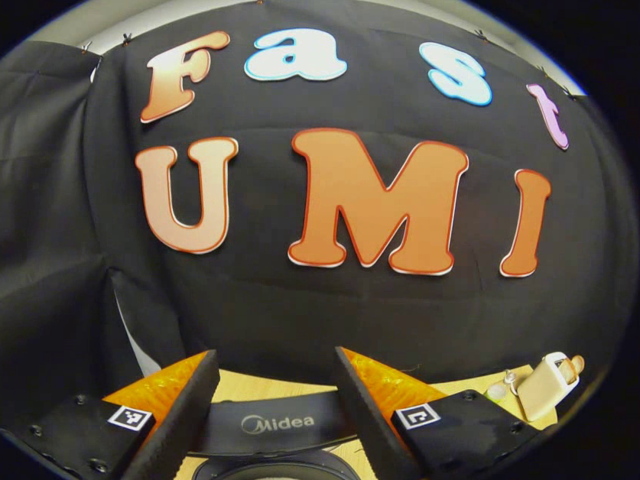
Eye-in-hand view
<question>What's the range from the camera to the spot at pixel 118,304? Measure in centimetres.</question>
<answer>Roughly 65.9 centimetres.</answer>
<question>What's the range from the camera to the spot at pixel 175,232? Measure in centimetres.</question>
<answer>Roughly 58.2 centimetres.</answer>
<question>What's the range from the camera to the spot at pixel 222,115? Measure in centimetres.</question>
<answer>Roughly 47.4 centimetres.</answer>
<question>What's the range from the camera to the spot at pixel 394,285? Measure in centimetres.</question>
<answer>Roughly 52.9 centimetres.</answer>
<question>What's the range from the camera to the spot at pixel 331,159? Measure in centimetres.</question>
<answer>Roughly 47.3 centimetres.</answer>
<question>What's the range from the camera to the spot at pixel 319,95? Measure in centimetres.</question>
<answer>Roughly 44.6 centimetres.</answer>
